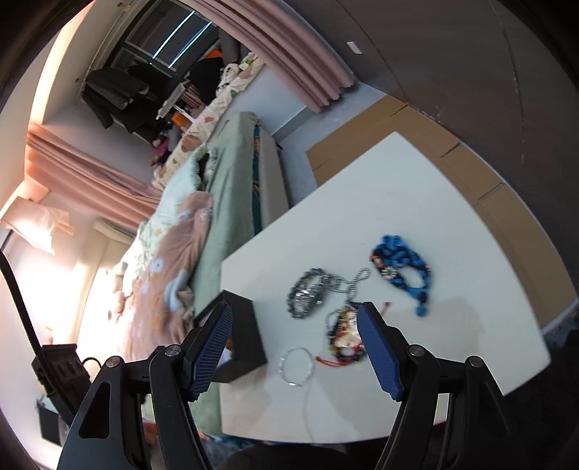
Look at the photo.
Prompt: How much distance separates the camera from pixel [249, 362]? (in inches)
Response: 10.4 in.

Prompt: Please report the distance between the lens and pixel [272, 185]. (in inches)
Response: 39.8 in from the camera.

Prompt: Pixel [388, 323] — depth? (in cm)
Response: 20.1 cm.

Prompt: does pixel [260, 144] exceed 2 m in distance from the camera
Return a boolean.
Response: False

